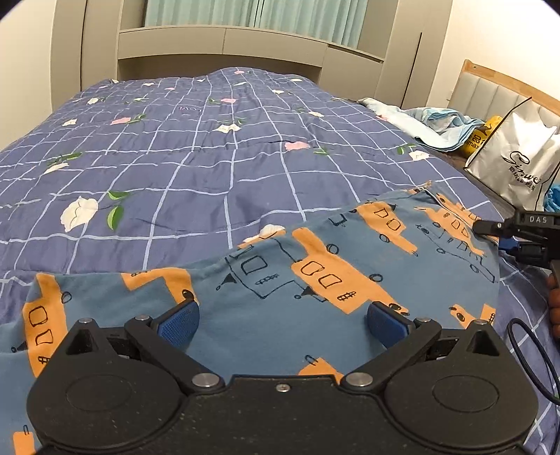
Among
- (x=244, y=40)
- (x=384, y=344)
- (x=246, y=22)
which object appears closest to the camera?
(x=384, y=344)

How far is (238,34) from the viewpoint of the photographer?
1.222 metres

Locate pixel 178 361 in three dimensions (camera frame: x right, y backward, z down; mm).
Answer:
(-30, -66, 34)

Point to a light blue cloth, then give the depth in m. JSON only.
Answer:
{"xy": [433, 123], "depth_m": 0.928}

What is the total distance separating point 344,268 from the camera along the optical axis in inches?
7.08

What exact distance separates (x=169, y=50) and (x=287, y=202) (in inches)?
64.47

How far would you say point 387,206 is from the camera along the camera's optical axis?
247 mm

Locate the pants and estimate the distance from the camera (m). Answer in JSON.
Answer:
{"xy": [280, 291], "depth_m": 0.154}

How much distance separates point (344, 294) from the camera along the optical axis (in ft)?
0.516

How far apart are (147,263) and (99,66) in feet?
5.869

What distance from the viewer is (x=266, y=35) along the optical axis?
126.0 cm

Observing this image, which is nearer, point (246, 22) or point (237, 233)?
point (237, 233)

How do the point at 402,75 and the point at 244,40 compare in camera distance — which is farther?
the point at 402,75

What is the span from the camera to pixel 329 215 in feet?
0.726

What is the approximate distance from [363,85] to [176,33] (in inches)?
52.94

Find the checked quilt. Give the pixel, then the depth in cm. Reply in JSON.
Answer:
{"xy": [175, 147], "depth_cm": 33.1}

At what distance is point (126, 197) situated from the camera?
8.65 inches

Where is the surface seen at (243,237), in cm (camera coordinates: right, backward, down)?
(-3.2, -20.9, -0.4)

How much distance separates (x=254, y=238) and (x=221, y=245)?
0.027 metres

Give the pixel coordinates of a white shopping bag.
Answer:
(514, 158)

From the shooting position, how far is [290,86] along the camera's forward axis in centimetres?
82.9
